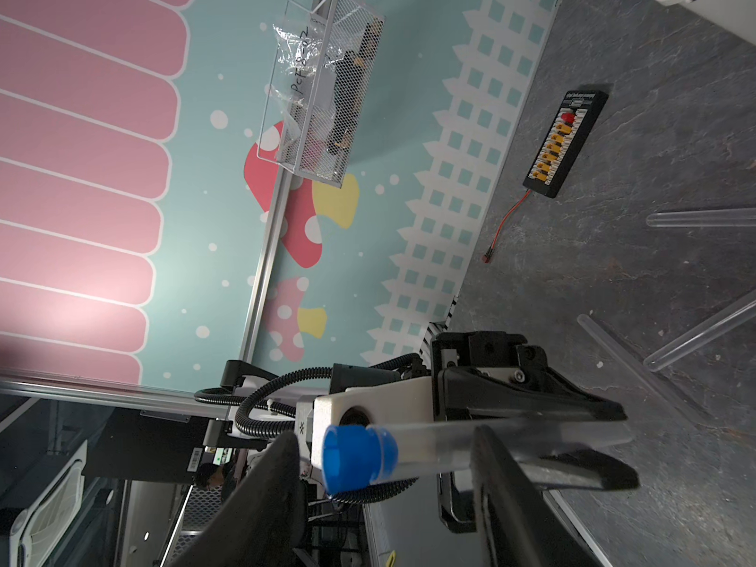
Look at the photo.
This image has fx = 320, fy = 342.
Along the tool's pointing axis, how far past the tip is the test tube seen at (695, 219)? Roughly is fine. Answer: about 24 centimeters
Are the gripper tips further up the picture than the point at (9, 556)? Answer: yes
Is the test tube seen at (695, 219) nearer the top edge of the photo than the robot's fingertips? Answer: yes
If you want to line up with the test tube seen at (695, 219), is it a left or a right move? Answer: right
